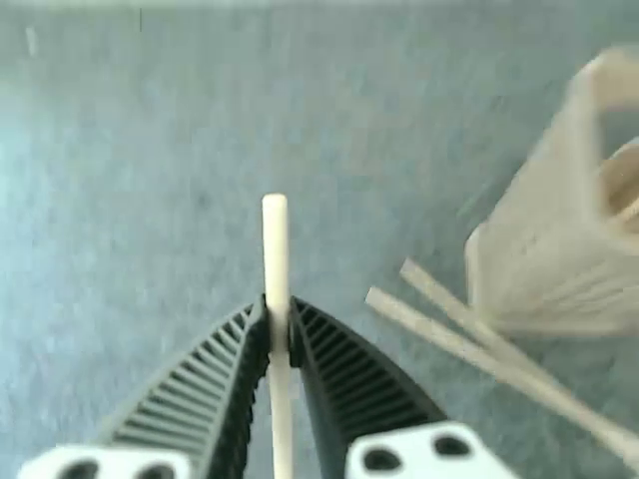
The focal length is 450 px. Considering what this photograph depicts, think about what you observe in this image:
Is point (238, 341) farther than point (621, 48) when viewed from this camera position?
No

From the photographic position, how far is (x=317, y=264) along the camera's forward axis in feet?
1.038

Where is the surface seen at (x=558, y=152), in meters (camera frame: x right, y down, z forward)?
(0.101, -0.038, 0.190)

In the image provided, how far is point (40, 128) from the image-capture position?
39.6 centimetres

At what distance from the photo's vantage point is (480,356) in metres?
0.287

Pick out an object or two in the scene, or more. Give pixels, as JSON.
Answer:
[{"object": "basket", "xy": [544, 249]}]

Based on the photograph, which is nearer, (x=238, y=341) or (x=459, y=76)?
(x=238, y=341)

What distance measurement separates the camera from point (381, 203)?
0.324 m

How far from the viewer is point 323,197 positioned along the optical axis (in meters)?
0.332

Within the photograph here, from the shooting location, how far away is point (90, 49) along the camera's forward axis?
41.1 cm

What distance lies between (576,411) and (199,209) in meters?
0.287

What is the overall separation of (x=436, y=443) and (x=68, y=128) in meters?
0.414

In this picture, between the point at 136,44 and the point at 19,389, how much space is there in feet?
0.985

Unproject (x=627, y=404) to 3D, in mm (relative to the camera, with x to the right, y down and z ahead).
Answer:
(183, 96, 265)

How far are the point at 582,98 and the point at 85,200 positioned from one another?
1.141ft

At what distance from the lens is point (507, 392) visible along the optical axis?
0.915ft

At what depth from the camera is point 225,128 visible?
364mm
